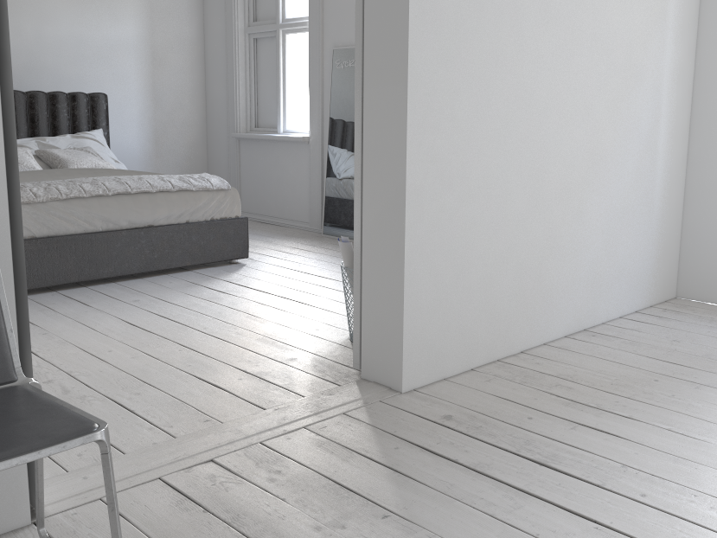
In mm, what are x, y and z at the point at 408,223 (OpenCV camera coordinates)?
(181, -164, 2753)

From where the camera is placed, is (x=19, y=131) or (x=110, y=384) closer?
(x=110, y=384)

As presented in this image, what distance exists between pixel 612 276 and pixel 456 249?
1.27 m

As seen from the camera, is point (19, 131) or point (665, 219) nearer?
point (665, 219)

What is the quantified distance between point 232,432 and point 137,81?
217 inches

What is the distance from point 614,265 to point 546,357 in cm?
83

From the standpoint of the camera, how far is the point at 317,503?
207cm

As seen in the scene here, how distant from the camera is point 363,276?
2943mm

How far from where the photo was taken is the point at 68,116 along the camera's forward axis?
20.9 feet

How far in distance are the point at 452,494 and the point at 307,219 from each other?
485 centimetres

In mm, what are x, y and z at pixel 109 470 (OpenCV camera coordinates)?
(-454, 367, 1431)

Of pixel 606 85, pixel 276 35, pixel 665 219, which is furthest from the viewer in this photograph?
pixel 276 35

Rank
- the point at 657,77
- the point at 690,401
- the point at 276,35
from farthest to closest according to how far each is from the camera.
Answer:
the point at 276,35 > the point at 657,77 > the point at 690,401

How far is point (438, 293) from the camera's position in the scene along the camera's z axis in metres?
2.92

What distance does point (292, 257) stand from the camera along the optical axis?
552 cm

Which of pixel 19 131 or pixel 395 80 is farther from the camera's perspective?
pixel 19 131

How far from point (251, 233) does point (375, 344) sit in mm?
3844

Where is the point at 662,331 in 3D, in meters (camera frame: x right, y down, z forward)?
(1.48, 0.31, 3.68)

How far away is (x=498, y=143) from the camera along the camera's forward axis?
9.98 feet

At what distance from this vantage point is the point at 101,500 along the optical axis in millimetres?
2099

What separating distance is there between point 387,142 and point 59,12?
5.05m

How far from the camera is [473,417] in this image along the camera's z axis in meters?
2.64

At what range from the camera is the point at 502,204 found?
123 inches
